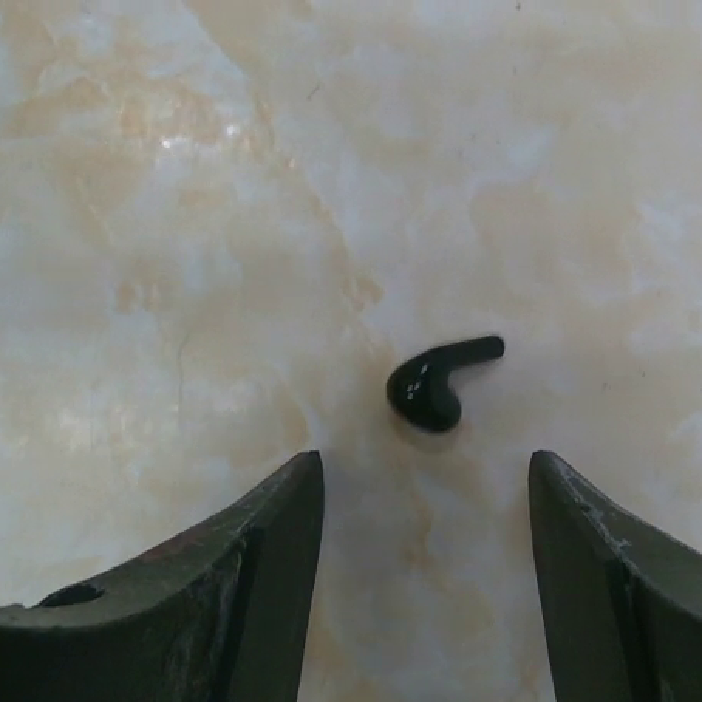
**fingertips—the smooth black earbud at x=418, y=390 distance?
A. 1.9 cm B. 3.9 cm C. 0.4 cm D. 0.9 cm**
A

